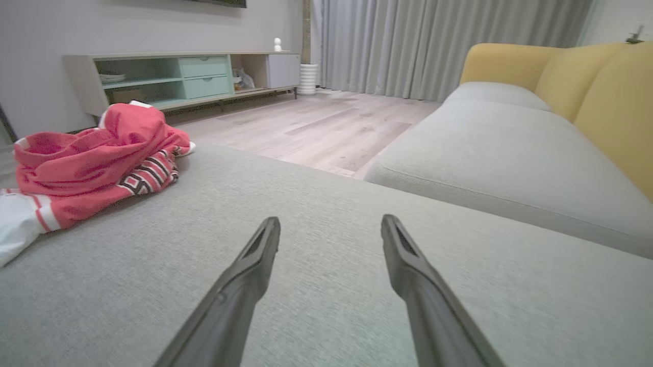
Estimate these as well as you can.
From where the picture was taken, the spot at (196, 180) is about 365 mm away.
Measured from the camera, the spot at (263, 248) is 86 mm away.
The spot at (429, 76) lies at roughly 3148 mm from the camera.
In this image, the spot at (417, 137) is behind the spot at (557, 218) by roughly 249 mm.
The z-distance from the camera to the spot at (521, 342) is 166 mm.
In this image, the depth of the spot at (134, 97) is roughly 1784 mm.
